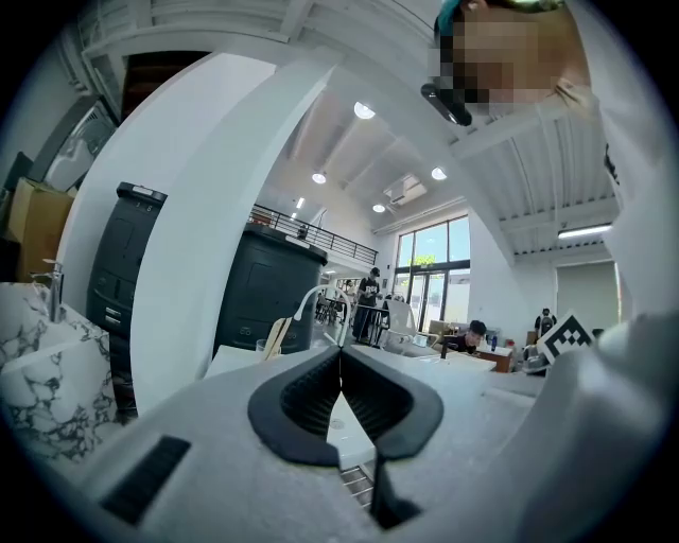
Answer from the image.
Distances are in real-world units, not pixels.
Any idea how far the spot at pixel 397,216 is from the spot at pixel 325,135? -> 13.8 feet
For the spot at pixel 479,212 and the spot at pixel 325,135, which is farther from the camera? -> the spot at pixel 325,135
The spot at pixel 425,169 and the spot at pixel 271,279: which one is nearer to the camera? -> the spot at pixel 271,279
